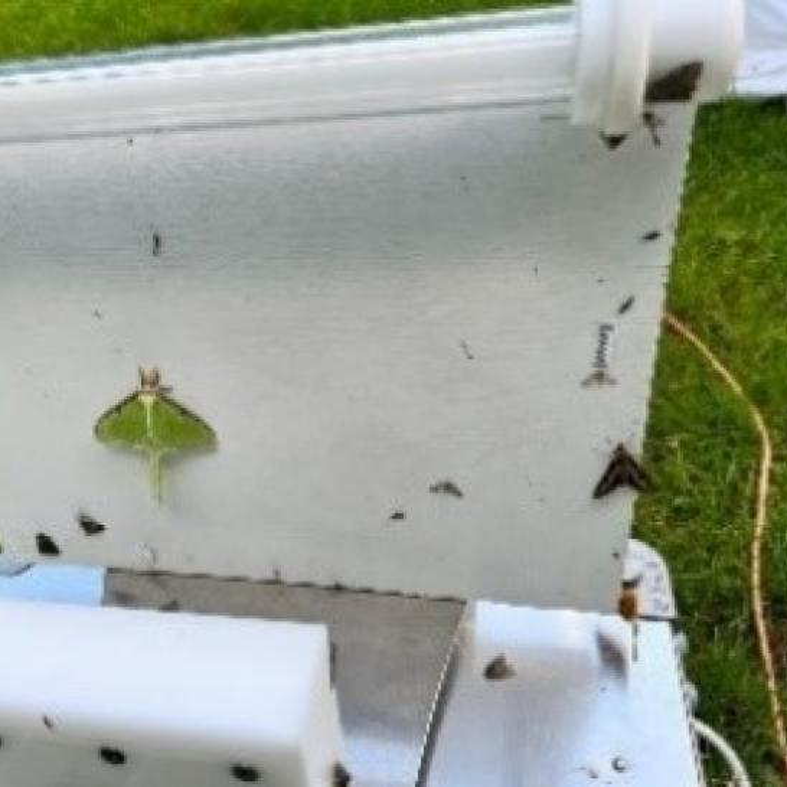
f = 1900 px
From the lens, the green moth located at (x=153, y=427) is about 4.4 feet away.
